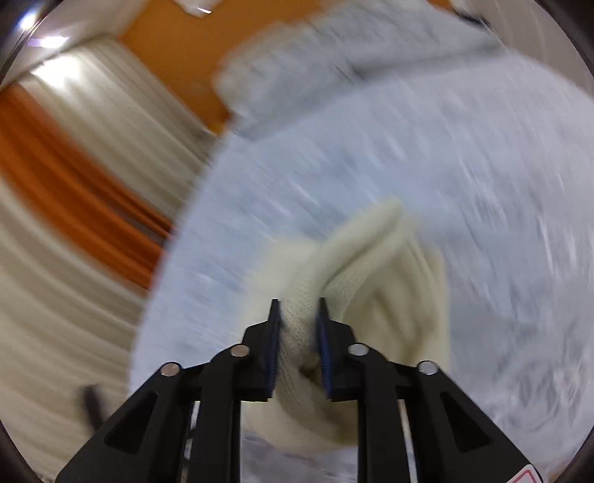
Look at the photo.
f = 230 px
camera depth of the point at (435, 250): 250 mm
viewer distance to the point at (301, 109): 840 mm
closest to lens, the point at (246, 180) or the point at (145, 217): the point at (246, 180)
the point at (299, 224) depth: 449 mm
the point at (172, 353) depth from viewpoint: 448 mm
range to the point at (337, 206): 416 mm
